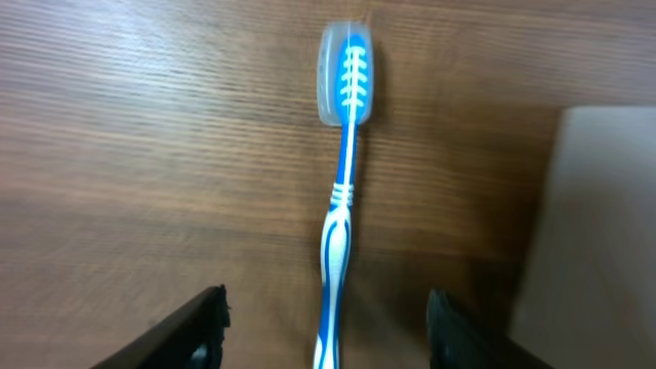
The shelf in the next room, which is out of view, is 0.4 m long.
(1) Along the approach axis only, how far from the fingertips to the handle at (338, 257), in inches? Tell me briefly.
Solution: Roughly 1.7 inches ahead of the tips.
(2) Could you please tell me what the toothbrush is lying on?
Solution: The toothbrush is lying on a brown wooden surface.
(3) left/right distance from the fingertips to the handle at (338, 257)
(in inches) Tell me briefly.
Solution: Should be 0.2 inches right.
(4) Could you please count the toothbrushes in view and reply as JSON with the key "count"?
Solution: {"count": 1}
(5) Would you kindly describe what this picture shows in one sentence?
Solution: A blue and white toothbrush with a clear cover over its head lies on a brown wood-grain surface, with two dark gripper tips at the bottom edge and a blurry pale object at the right.
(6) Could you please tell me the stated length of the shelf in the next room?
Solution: The shelf in the next room is stated to be 0.4 m long.
